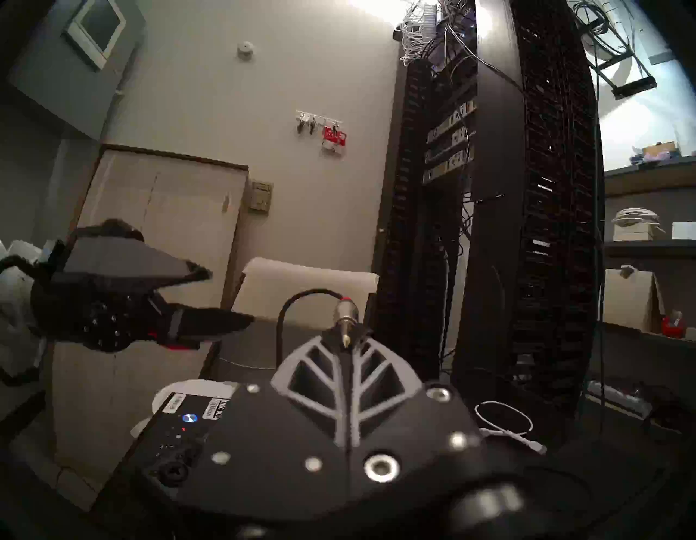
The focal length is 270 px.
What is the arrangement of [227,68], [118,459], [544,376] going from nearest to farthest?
[544,376] → [118,459] → [227,68]

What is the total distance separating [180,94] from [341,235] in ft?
3.065

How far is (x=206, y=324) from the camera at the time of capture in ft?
0.721

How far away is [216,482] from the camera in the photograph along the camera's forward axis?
0.045 m

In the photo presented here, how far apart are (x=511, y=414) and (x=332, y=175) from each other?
1.080m

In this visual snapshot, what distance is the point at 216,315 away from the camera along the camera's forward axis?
8.76 inches

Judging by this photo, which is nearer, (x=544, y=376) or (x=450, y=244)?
(x=544, y=376)

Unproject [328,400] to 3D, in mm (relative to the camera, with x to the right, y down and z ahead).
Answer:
(-5, 42, 78)

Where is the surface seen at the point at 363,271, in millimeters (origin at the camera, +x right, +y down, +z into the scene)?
(93, 37, 1236)

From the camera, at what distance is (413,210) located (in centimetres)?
111.2

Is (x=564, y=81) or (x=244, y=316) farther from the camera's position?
(x=564, y=81)

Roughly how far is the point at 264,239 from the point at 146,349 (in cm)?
60.5

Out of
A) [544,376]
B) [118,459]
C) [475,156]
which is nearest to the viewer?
[544,376]

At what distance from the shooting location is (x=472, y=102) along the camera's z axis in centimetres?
80.0

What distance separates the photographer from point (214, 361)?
79.3cm

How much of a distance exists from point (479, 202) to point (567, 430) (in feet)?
1.535

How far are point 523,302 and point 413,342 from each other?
2.339 feet

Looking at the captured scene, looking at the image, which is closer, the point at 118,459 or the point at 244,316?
the point at 244,316

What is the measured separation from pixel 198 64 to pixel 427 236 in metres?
1.274

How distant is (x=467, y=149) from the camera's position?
0.816 metres

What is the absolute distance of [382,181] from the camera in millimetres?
1245

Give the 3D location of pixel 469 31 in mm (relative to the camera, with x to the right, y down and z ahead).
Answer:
(452, -836, 793)

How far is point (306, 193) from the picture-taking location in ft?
3.805
